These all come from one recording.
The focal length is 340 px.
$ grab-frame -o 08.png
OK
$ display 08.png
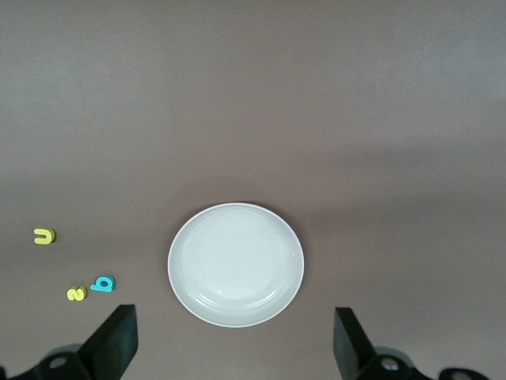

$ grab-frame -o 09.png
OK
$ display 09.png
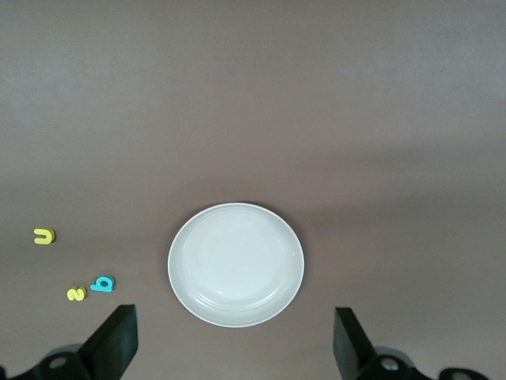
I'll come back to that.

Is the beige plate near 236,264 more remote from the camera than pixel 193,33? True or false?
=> true
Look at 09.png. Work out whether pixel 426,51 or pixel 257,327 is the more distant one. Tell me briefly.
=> Pixel 257,327, it's more distant.
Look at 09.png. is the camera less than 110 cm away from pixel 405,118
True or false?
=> true
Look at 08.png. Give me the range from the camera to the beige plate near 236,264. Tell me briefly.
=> About 51 cm from the camera.
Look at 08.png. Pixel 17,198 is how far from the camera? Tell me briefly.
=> Looks like 49 cm.
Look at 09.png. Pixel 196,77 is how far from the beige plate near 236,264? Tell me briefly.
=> It's about 28 cm.
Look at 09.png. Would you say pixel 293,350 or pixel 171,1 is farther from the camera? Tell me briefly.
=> Pixel 293,350, it's more distant.
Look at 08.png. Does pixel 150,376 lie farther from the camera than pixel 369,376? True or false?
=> true
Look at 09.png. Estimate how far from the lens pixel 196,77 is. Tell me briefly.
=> The camera is 45 cm from pixel 196,77.
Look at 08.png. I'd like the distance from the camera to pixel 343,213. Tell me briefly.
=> Its depth is about 50 cm.
